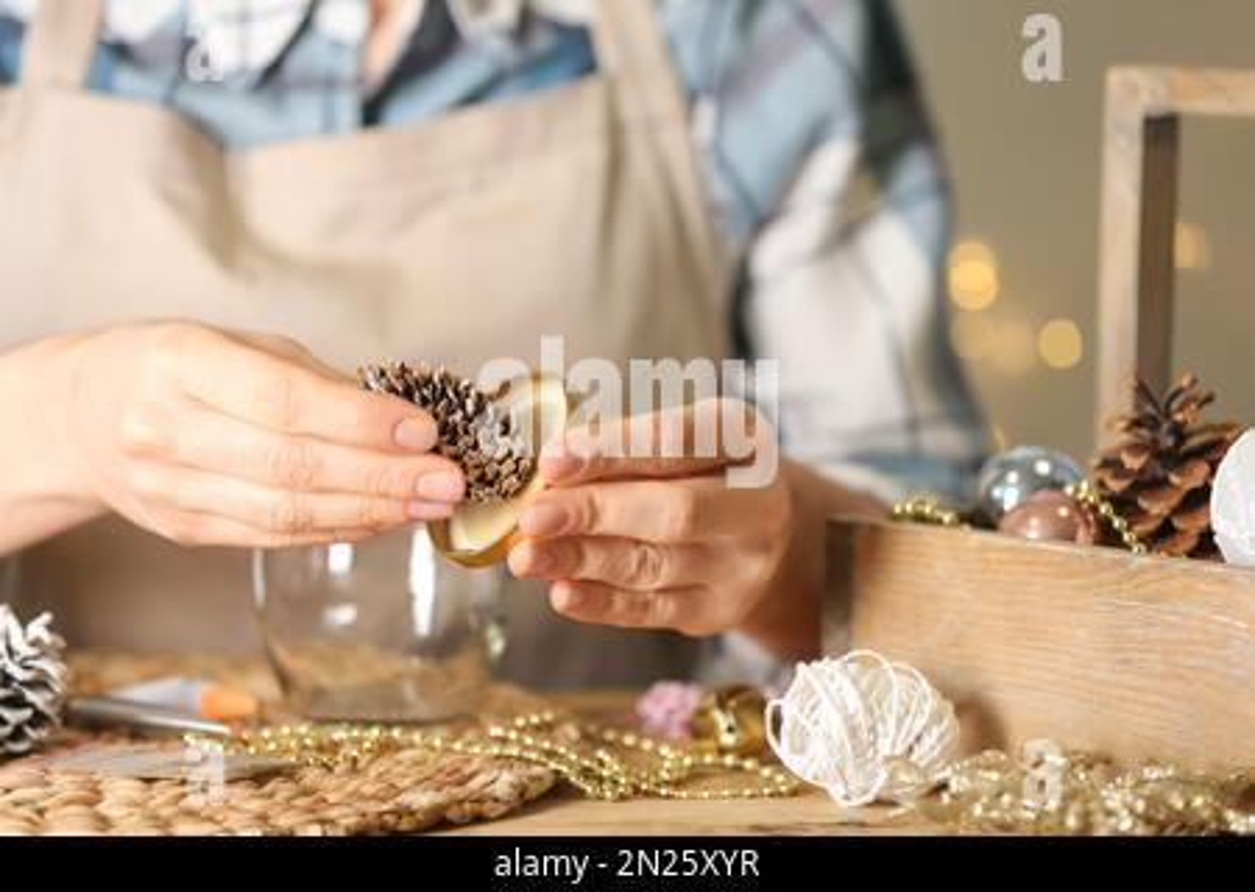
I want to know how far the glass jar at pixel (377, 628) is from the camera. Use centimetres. 136.1 centimetres
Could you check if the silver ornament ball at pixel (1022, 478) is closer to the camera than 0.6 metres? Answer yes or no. No
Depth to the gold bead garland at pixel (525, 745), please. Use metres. 1.299 metres
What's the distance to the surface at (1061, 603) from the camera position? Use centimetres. 124.0 centimetres
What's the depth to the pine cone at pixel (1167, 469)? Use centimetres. 127.1 centimetres
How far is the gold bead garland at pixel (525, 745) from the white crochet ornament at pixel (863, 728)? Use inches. 5.8 inches
